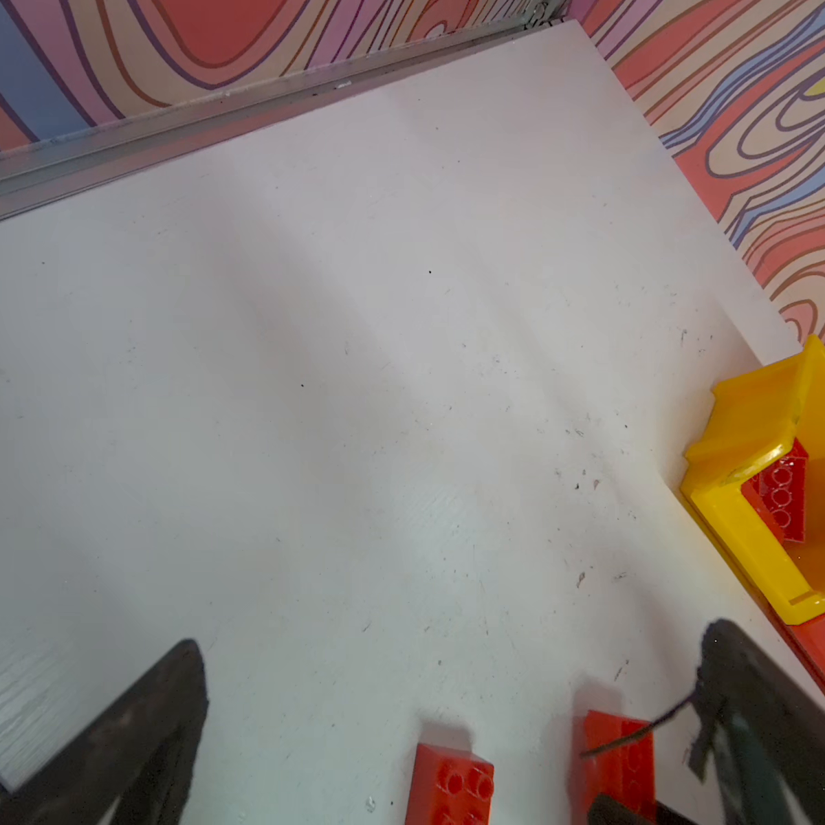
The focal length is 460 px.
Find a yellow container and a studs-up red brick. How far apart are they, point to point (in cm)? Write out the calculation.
Yellow container: pixel (793, 399), depth ≈ 33.7 cm
Studs-up red brick: pixel (454, 777), depth ≈ 20.3 cm
Gap across the image ≈ 30.3 cm
Depth gap = 33.7 - 20.3 = 13.4 cm
Total distance = sqrt(gap across the image^2 + depth gap^2) = sqrt(30.3^2 + 13.4^2) = 33.1 cm
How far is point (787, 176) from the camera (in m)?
0.522
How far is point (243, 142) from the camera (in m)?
0.271
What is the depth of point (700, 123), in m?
0.543
